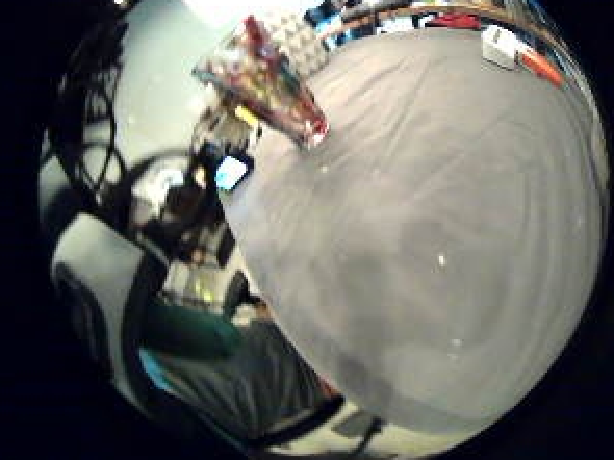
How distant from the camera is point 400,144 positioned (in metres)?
0.154

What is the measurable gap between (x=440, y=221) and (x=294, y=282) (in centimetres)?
17.6

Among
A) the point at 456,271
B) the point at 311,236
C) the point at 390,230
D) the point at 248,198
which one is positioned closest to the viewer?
the point at 456,271

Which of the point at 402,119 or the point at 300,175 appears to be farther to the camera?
the point at 300,175

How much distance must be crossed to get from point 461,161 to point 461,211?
0.055 metres

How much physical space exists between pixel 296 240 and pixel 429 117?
0.788 feet

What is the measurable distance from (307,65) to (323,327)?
90.0cm

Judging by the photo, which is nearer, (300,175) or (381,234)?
(381,234)

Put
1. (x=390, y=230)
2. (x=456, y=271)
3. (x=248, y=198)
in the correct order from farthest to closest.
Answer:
(x=248, y=198) > (x=390, y=230) > (x=456, y=271)

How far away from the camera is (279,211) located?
265mm

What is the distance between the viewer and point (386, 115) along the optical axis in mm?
171

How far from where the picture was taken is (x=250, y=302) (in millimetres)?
618

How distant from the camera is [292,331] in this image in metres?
0.187

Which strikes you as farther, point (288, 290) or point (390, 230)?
point (288, 290)

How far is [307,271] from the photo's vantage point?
196 mm

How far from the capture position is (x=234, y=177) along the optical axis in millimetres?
455

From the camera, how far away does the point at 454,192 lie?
113mm

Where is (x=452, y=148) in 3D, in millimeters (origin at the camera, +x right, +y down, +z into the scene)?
(156, -80, 115)

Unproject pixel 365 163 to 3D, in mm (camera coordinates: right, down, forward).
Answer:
(72, -81, 179)

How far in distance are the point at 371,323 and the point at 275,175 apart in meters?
0.289

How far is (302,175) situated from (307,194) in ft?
0.132

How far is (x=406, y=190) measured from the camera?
14.4cm

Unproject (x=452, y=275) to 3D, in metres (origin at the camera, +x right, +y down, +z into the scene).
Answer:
(0.122, 0.045, 0.104)
